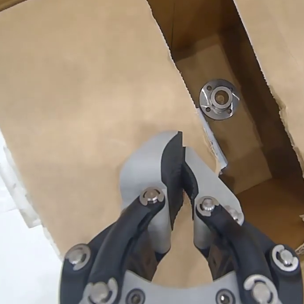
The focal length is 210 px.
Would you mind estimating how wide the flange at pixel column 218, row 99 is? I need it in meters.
0.058 m.
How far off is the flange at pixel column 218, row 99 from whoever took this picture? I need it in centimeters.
29.4 cm.
